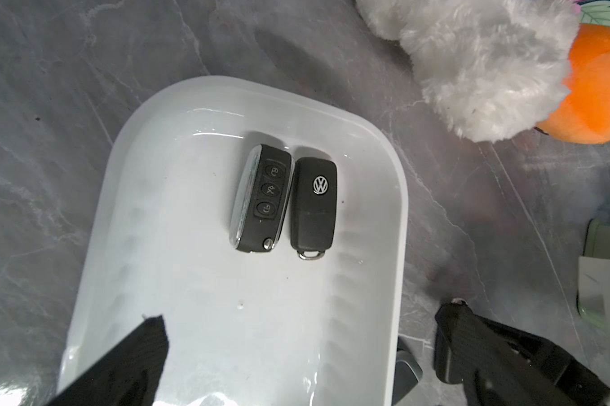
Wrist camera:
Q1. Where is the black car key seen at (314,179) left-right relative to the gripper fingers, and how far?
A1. 0.2 centimetres to the left

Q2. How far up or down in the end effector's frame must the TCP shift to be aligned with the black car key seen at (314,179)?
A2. 2.1 centimetres down

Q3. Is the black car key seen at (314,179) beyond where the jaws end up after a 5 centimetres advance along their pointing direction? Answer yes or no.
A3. Yes

